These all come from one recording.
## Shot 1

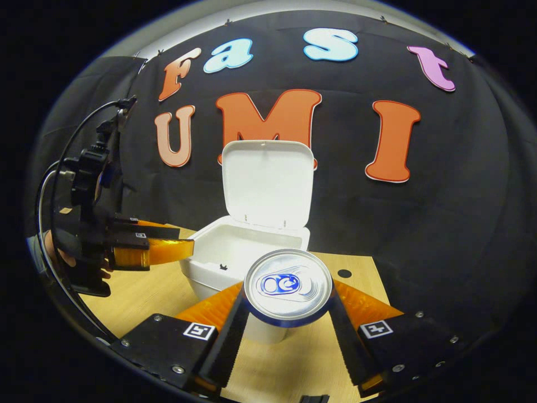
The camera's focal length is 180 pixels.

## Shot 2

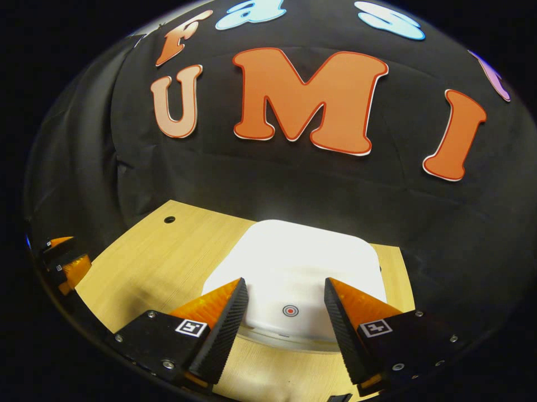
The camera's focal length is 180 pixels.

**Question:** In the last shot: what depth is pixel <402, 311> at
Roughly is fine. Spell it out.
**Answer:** thirty centimetres

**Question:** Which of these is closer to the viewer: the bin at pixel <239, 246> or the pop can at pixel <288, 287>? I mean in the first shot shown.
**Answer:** the pop can

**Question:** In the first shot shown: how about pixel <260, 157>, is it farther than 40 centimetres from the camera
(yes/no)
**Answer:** no

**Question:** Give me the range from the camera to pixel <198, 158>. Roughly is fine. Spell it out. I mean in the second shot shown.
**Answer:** fifty-seven centimetres

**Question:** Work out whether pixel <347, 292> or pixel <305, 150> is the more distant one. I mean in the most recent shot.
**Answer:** pixel <305, 150>

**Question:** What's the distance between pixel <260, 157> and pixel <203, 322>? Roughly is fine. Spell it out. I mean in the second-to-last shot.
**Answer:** thirty centimetres

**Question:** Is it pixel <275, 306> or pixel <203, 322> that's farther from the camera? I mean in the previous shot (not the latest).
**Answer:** pixel <275, 306>

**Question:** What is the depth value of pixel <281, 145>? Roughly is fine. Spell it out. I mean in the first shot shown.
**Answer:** thirty centimetres

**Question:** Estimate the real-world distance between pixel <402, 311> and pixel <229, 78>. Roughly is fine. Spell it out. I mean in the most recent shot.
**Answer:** eighty-five centimetres

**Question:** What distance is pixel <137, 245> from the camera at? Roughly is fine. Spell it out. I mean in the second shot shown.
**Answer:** fifty-three centimetres

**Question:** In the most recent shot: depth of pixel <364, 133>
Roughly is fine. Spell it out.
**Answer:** thirty-one centimetres

